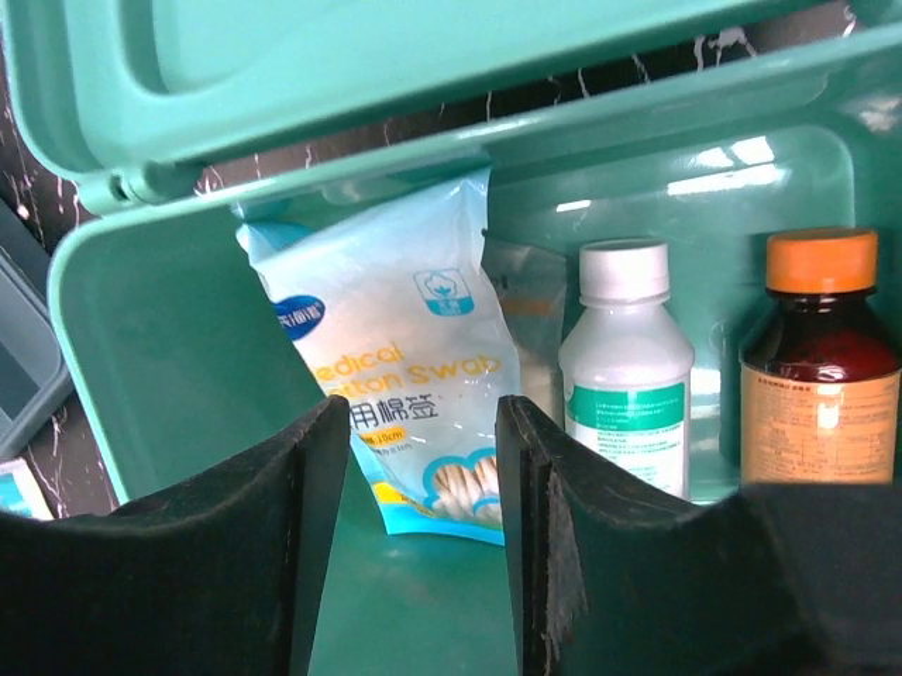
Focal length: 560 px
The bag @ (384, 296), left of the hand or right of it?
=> left
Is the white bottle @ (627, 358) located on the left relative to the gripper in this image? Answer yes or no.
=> no
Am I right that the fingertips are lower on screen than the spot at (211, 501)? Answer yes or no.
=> no
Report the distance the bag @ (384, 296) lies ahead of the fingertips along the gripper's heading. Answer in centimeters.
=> 3.2 cm
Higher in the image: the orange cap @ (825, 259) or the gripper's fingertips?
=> the orange cap @ (825, 259)
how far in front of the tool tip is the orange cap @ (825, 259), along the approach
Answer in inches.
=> 1.4 in
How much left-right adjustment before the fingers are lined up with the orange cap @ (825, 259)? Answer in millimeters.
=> 117 mm to the right
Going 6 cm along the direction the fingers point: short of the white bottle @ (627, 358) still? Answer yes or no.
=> no
